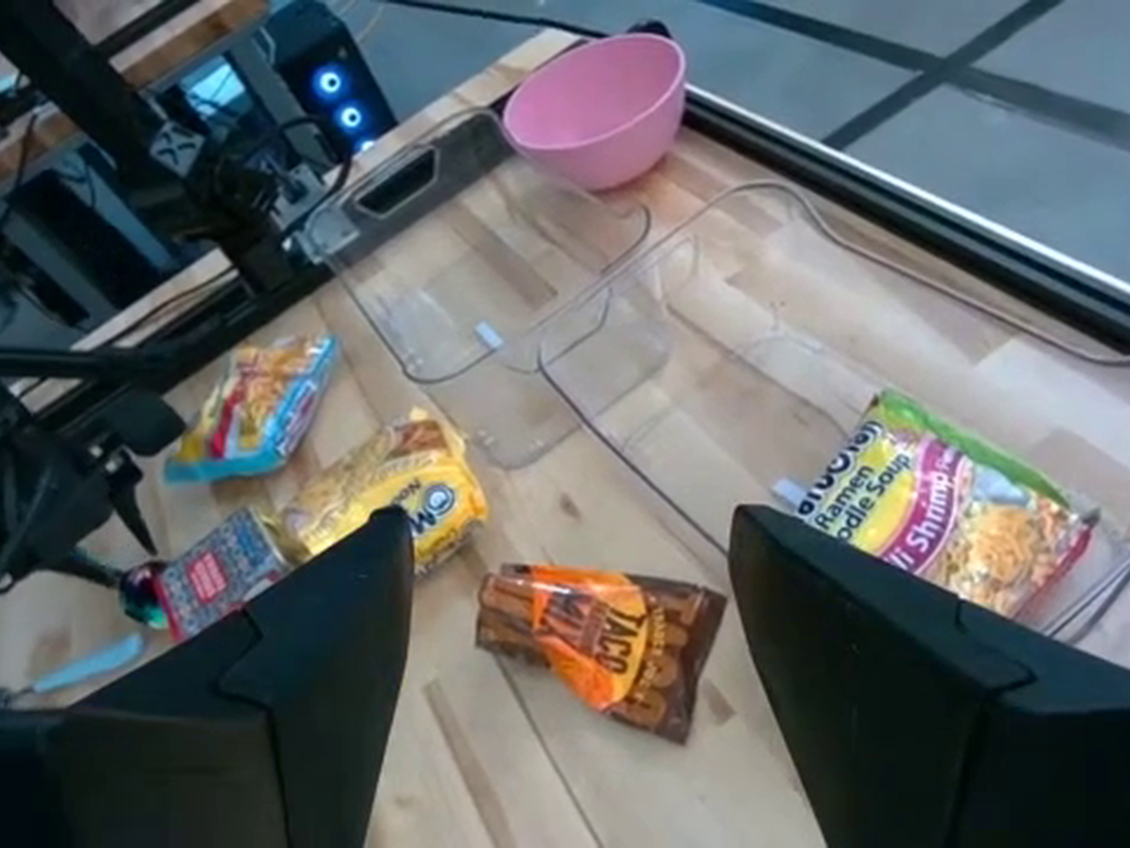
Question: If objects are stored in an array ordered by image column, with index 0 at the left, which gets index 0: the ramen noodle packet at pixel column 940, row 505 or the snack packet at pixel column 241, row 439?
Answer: the snack packet

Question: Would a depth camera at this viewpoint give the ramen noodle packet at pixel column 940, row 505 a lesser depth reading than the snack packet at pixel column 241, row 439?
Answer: yes

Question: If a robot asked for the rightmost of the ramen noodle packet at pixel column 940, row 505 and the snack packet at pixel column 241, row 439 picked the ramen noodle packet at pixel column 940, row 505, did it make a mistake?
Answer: no

